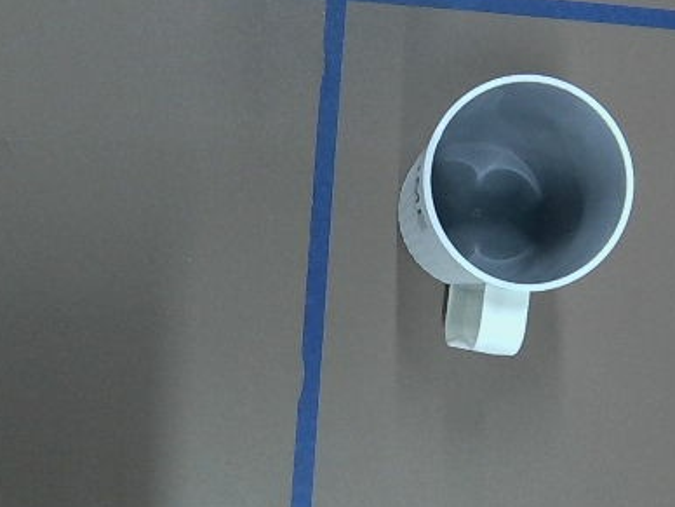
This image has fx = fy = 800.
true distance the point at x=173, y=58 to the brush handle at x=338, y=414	no brush handle in view
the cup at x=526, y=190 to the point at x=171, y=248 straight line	17.7 centimetres
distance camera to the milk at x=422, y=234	not in this picture
